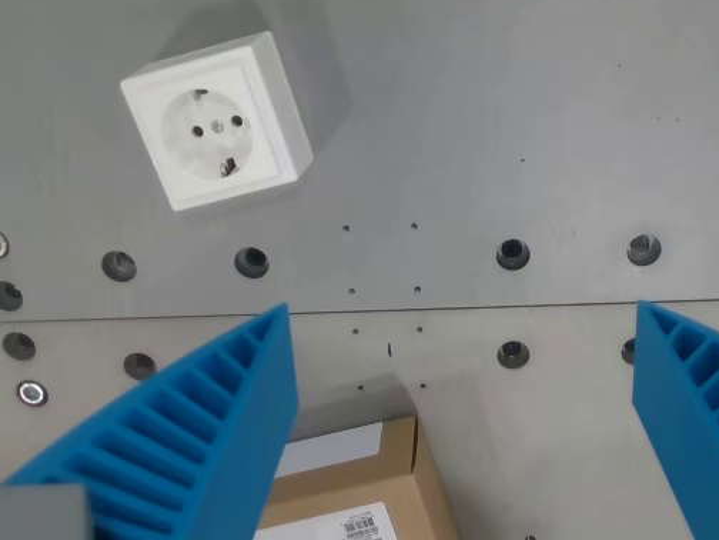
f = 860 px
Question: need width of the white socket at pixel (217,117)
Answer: 7.0 cm

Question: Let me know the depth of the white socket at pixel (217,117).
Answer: 39.7 cm

